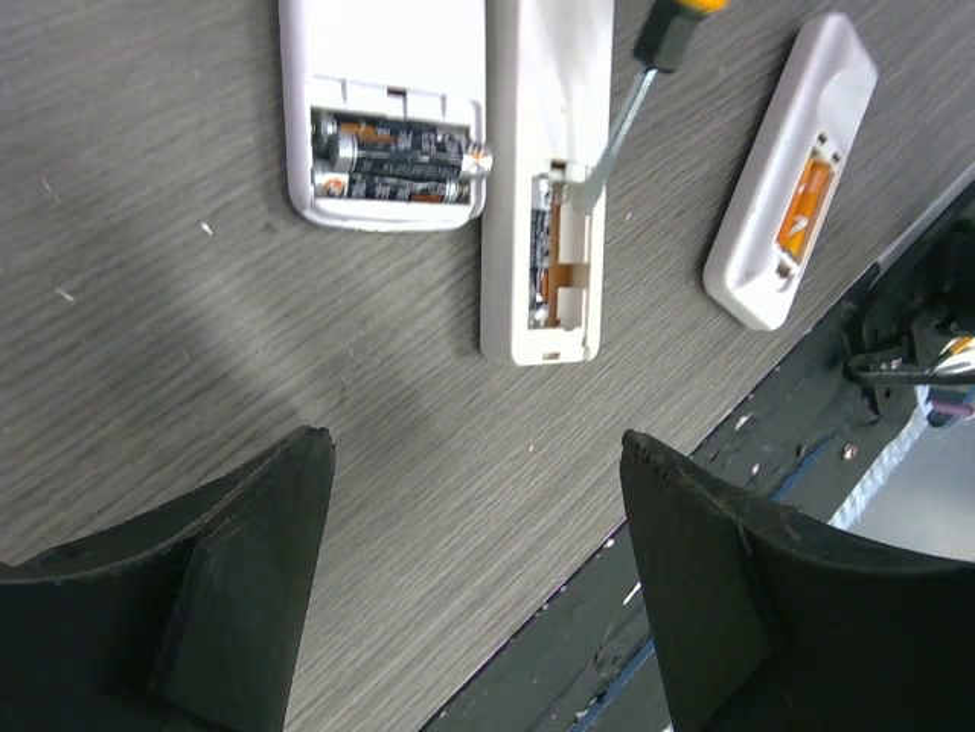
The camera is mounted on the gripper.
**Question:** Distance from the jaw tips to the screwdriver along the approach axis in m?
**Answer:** 0.068 metres

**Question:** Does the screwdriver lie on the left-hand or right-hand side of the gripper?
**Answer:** right

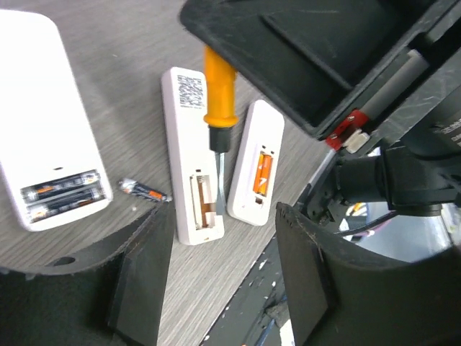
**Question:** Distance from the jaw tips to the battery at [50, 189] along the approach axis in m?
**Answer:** 0.023 metres

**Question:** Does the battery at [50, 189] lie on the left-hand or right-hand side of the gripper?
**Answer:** left

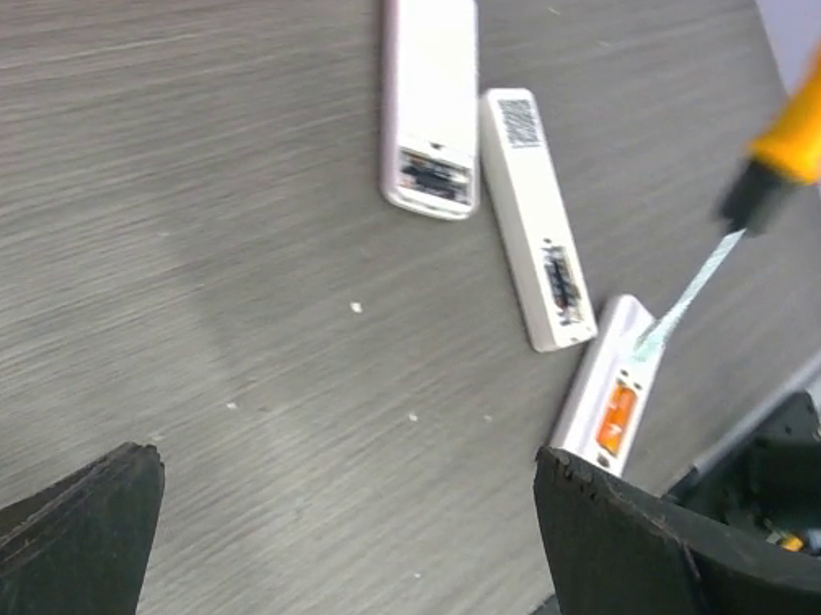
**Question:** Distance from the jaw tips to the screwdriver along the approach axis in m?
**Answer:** 0.057 metres

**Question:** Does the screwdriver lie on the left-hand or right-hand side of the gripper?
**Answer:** right

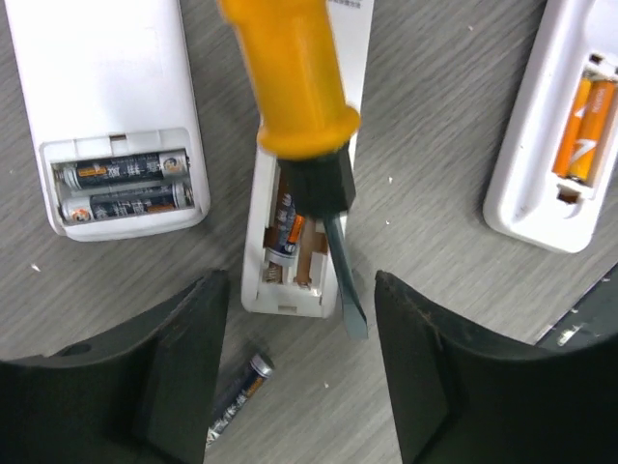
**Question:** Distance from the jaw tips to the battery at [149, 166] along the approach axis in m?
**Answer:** 0.022 metres

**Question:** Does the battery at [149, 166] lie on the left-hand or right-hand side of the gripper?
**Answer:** left

